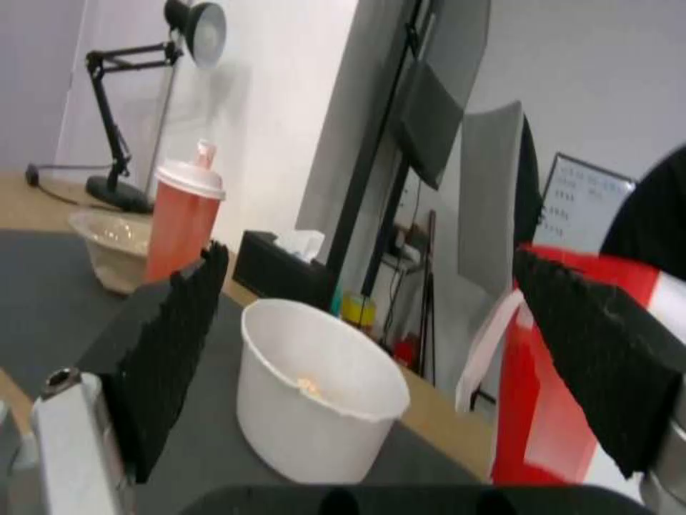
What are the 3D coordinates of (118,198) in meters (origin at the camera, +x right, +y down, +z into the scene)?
(-0.583, -0.113, 0.889)

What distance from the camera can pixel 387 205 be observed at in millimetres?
1514

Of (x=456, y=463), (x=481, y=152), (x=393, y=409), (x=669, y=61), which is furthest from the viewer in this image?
(x=669, y=61)

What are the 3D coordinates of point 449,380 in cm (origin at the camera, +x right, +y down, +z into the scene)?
(89.9, 79.1, 294.8)

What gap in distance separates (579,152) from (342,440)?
9.952 feet

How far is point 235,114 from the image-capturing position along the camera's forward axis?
3.351 ft

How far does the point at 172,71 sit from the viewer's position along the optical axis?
1090mm

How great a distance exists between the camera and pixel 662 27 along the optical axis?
246.7cm

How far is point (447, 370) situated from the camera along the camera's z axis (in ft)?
9.692

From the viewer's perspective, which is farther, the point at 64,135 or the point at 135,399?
the point at 64,135

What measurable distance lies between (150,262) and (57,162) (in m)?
1.118

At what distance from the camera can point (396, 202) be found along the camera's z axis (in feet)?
4.996

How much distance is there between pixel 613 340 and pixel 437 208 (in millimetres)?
3002

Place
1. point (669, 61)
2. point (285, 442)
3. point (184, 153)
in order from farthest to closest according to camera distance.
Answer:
1. point (669, 61)
2. point (184, 153)
3. point (285, 442)

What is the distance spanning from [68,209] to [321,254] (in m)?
0.654

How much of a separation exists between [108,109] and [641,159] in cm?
322.0

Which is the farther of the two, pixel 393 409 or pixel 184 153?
pixel 184 153

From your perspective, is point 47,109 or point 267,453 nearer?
point 267,453

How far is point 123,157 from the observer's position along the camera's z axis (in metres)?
0.930

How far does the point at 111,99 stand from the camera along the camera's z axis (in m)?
1.132

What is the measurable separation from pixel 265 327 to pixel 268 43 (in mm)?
722

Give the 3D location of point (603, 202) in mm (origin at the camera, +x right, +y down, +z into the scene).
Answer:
(1847, -287, 2433)

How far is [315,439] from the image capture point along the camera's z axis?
35.9cm
